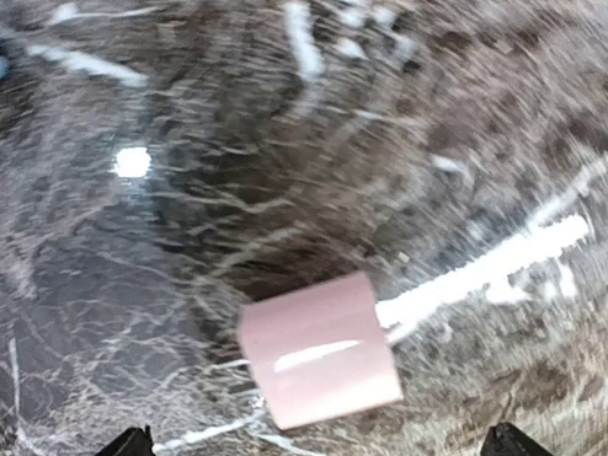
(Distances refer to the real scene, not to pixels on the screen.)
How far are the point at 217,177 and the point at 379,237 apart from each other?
57mm

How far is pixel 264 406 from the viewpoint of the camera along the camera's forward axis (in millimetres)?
156

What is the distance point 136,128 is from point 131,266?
1.88 inches

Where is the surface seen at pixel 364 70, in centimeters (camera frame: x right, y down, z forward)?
(1.9, -4.9, 12.5)

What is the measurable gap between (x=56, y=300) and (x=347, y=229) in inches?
4.50

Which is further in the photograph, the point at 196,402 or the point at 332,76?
the point at 196,402

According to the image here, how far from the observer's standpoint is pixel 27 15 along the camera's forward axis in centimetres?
11.6

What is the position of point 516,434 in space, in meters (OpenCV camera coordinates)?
(0.048, 0.047, 0.079)

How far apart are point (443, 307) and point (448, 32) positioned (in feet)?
0.315

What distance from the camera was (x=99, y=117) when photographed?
127 mm

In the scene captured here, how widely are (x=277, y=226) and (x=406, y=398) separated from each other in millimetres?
87

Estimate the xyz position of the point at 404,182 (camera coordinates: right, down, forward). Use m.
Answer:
(0.033, -0.015, 0.135)

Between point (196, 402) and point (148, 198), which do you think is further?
point (196, 402)

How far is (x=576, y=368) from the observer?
156 mm

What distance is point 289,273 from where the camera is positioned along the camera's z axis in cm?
14.2

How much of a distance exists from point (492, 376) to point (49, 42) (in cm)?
21.2

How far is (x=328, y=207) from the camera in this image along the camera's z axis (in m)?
0.136

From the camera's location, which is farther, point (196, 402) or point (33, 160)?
point (196, 402)

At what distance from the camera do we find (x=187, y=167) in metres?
0.132

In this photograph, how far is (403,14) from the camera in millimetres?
121

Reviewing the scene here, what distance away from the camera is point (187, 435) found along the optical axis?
160mm
